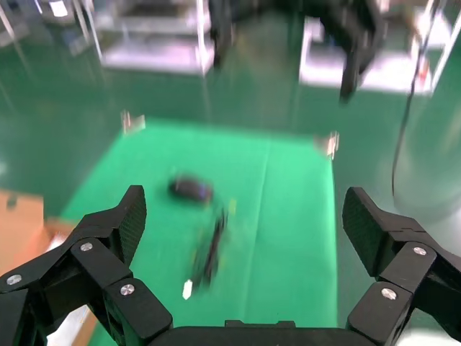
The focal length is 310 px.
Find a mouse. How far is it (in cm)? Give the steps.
Position in the image: (190, 189)
Endpoints: (169, 184), (213, 194)
Apparent span = sqrt((213 - 169)**2 + (194 - 184)**2) = 45 px
True span ~ 9.2 cm
Depth = focal length * true span / apparent span = 310 * 9.2 / 45 = 63.4 cm
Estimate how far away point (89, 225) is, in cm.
12.1
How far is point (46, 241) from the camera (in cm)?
56.8
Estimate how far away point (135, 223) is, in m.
0.141
